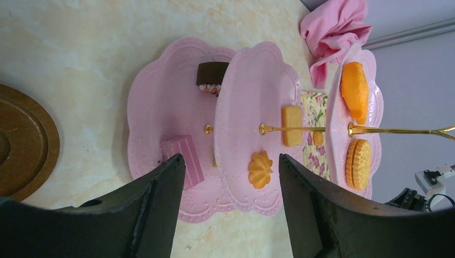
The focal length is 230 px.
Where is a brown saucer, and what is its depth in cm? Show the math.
Pixel: (29, 134)
Edge pixels: (30, 98), (30, 195)
Apparent size = 195 - 98 = 97 px
Physical size ~ 8.6 cm
Depth = focal length * physical size / apparent size = 230 * 8.6 / 97 = 20.4 cm
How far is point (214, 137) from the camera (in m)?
0.206
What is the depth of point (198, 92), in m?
0.344
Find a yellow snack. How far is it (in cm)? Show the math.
Pixel: (354, 84)
Edge pixels: (342, 97), (368, 90)
Apparent size = sqrt((368 - 342)**2 + (97 - 90)**2) = 27 px
Physical size ~ 2.1 cm
Depth = focal length * physical size / apparent size = 230 * 2.1 / 27 = 17.9 cm
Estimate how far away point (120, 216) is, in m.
0.064
